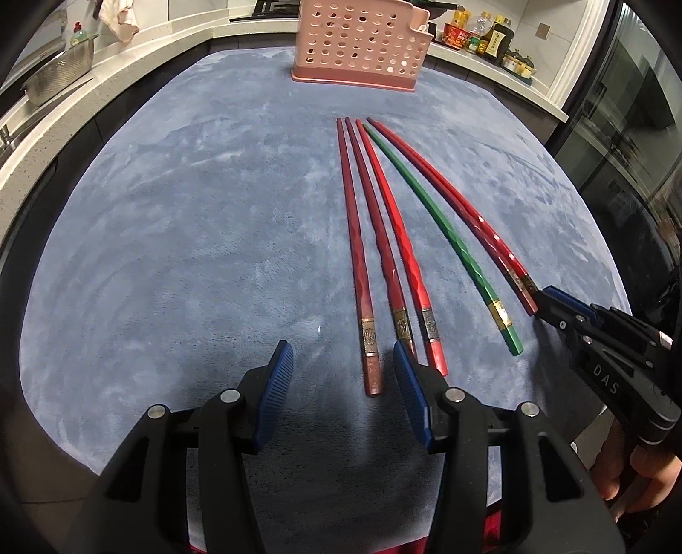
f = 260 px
the surface at (505,246) camera distance: 17.5 cm
more distant of the surface at (512,100) / the surface at (331,345): The surface at (512,100)
depth difference (the surface at (369,56) farther than the surface at (461,292)): 10.3 cm
the surface at (290,298) distance from viewpoint: 13.6 cm
